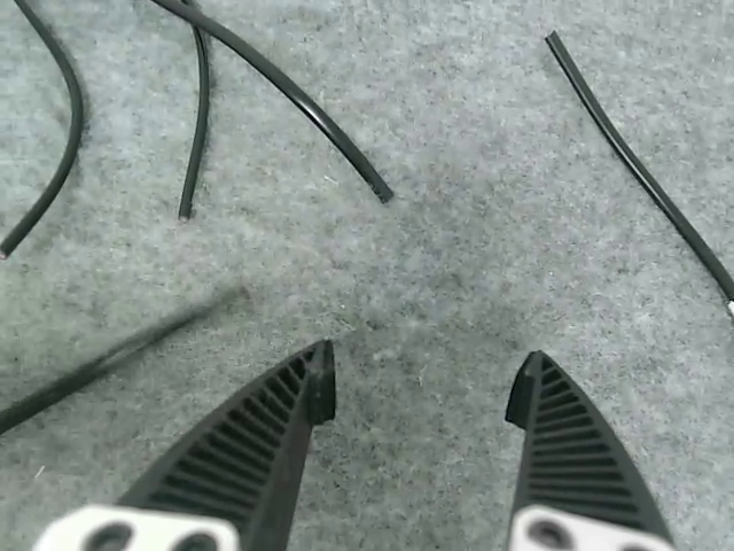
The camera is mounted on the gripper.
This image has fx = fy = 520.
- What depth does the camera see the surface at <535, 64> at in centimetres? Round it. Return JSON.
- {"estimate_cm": 22}
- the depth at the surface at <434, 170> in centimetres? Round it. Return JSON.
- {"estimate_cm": 19}
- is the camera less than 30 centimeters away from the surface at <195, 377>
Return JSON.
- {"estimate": true}
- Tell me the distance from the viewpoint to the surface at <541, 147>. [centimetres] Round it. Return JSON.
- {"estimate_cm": 20}
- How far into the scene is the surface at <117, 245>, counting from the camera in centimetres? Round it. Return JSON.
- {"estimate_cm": 16}
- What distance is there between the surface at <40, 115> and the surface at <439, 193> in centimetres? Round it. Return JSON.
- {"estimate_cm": 14}
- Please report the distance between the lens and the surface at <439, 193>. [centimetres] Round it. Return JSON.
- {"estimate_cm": 19}
